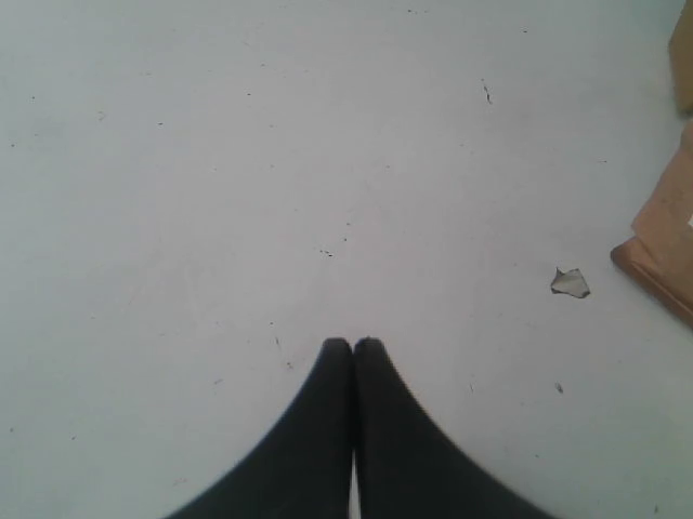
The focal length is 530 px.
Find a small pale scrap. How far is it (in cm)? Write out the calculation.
Location: (571, 283)
Endpoints: (551, 282), (586, 284)
Apparent span = sqrt((586 - 551)^2 + (284 - 282)^2) = 35 px
True span: about 1.9 cm
Distance = focal length * true span / apparent span = 530 * 1.9 / 35 = 28.8 cm
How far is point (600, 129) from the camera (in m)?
0.424
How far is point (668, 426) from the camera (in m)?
0.247
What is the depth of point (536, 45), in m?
0.532
